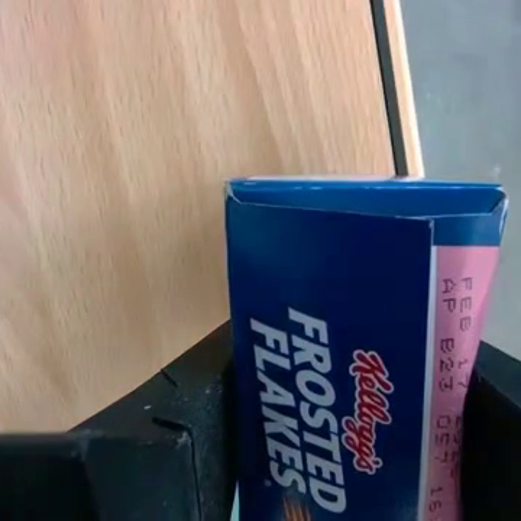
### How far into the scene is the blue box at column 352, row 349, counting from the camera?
71 mm

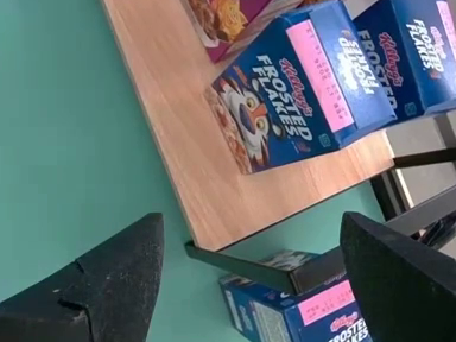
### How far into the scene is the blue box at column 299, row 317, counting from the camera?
229 mm

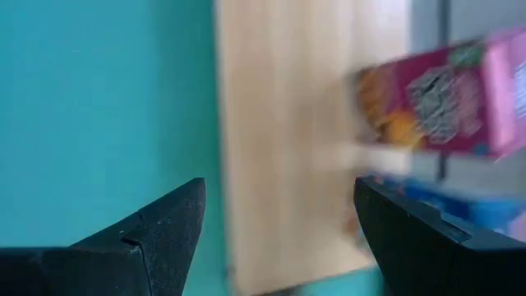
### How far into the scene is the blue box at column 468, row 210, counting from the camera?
156 mm

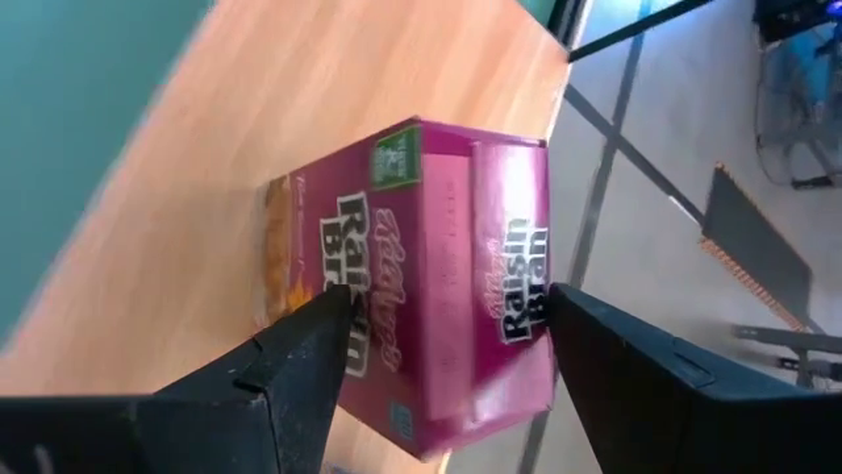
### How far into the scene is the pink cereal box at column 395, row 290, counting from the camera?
96 mm

